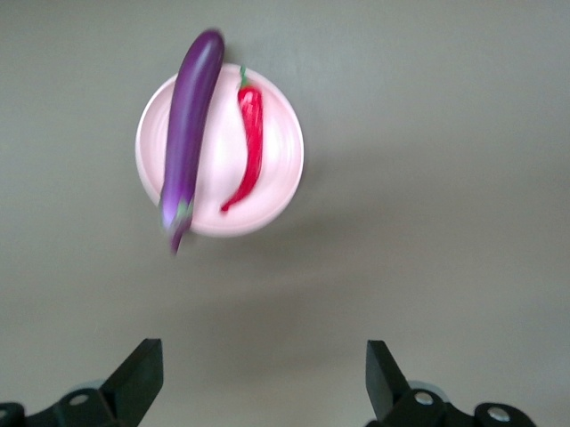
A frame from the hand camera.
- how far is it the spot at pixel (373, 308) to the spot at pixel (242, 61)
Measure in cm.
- Approx. 37.2 centimetres.
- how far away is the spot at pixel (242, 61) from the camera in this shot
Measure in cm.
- Approx. 40.4 centimetres.
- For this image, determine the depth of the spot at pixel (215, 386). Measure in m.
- Approx. 0.521 metres.
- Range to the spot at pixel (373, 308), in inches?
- Approx. 19.5 inches.
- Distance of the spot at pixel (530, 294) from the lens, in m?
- Approx. 0.501 metres.
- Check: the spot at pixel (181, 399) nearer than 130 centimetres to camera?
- Yep.
